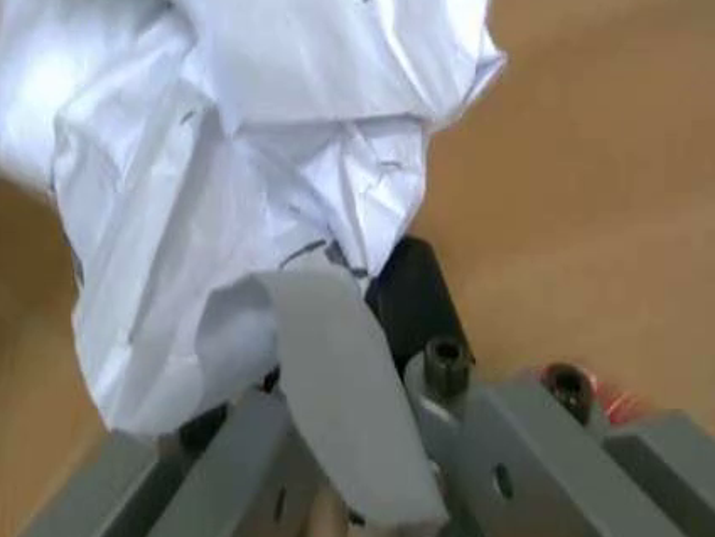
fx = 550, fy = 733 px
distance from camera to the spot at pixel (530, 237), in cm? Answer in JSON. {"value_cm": 35.6}
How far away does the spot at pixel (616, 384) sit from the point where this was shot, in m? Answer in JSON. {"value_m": 0.309}
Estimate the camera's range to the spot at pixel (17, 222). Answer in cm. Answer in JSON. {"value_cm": 39.0}
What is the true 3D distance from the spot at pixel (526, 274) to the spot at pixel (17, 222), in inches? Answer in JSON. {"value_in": 14.4}
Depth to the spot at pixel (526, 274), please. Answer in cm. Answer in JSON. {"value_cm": 34.4}
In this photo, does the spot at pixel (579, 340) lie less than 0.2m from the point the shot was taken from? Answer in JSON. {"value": false}
